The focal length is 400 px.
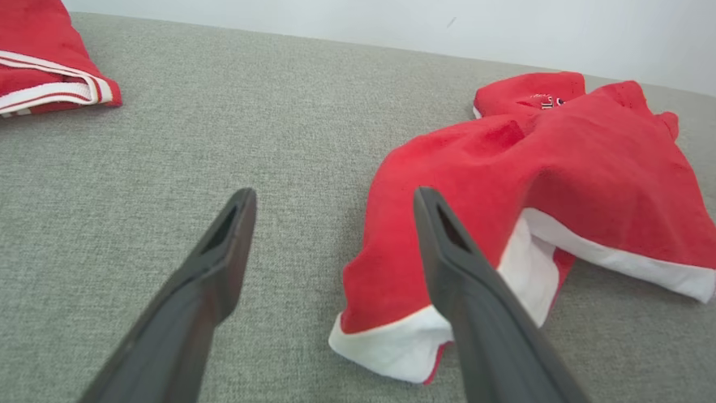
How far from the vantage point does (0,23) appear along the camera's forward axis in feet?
0.72

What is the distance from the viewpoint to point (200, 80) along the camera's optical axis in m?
0.27

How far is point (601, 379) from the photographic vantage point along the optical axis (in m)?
0.18

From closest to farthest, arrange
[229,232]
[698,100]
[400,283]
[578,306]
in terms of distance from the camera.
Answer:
[229,232] → [400,283] → [578,306] → [698,100]

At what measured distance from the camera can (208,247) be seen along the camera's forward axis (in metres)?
0.09

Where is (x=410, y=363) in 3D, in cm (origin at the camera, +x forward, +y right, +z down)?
(15.1, 1.8, 5.8)

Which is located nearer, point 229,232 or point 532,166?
point 229,232

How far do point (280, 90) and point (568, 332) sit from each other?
223 mm

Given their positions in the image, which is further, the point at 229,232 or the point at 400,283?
the point at 400,283

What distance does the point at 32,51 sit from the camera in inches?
8.65

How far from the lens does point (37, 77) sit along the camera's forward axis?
208 mm

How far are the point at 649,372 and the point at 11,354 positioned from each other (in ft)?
0.85

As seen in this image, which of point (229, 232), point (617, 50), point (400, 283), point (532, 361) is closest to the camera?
point (532, 361)

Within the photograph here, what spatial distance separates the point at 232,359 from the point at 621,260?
0.580 feet

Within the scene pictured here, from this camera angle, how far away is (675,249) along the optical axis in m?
0.20

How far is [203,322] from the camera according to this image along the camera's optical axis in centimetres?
7.6

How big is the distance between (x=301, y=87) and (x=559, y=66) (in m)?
0.55

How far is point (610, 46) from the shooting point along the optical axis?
0.66m

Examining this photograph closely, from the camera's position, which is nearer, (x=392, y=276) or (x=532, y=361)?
(x=532, y=361)

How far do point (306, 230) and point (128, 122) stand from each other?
129mm

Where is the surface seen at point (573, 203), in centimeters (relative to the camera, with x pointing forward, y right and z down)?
(17.6, 9.0, 0.0)

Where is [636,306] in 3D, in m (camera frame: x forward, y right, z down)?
(0.213, 0.139, 0.052)

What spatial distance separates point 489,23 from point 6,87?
59.9 centimetres
